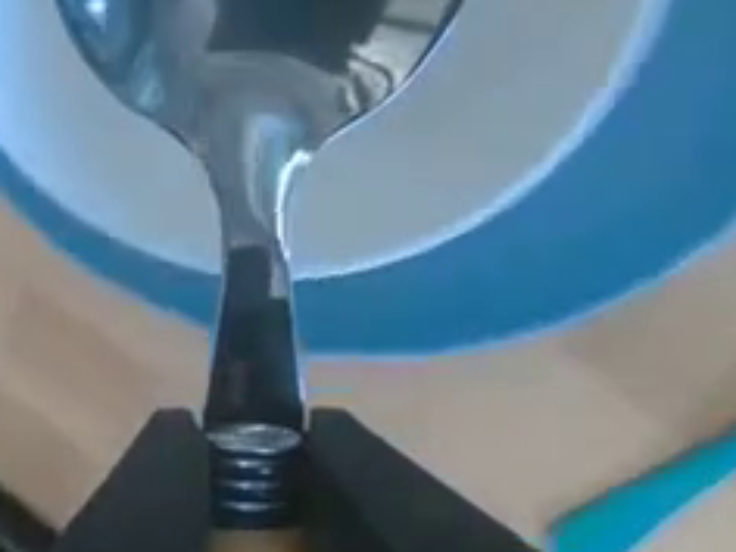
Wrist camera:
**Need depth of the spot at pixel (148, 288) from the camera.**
29.9 cm

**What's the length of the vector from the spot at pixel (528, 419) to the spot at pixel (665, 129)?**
9.9 cm

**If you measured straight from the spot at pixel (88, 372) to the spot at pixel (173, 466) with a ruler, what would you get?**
27.1 cm

